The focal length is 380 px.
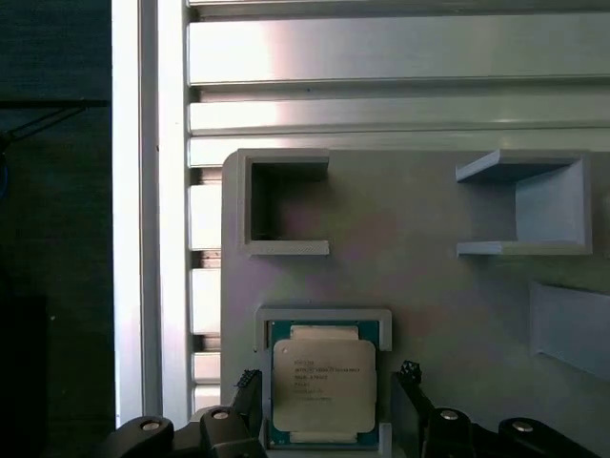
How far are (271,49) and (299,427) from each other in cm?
17.3

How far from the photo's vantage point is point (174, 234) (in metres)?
0.18

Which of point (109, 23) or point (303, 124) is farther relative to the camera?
point (109, 23)

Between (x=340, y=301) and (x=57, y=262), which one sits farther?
(x=57, y=262)

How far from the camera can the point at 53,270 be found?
1030 millimetres

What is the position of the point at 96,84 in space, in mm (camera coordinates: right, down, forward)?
(-580, -419, 1046)

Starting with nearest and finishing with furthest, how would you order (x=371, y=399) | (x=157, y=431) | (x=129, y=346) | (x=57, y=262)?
1. (x=157, y=431)
2. (x=371, y=399)
3. (x=129, y=346)
4. (x=57, y=262)

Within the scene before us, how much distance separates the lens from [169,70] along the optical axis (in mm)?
183

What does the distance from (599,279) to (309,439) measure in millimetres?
149

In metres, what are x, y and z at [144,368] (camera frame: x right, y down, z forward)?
(-0.076, 0.064, 0.179)

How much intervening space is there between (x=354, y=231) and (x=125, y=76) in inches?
5.26

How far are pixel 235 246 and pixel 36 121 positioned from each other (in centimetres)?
103.7

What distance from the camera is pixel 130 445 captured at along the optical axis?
0.09 meters

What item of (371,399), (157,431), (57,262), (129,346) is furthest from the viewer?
(57,262)

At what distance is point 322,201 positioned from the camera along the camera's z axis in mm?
174

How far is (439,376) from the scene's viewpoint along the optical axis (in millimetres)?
171

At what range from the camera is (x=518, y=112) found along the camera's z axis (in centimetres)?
18.0

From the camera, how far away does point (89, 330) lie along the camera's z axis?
1.02 metres

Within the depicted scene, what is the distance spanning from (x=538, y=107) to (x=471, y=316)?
0.11 metres

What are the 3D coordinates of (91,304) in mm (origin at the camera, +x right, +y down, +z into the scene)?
(-582, 193, 1024)

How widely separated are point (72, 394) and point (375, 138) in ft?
3.84

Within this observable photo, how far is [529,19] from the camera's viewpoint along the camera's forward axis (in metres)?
0.18

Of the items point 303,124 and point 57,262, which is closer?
point 303,124
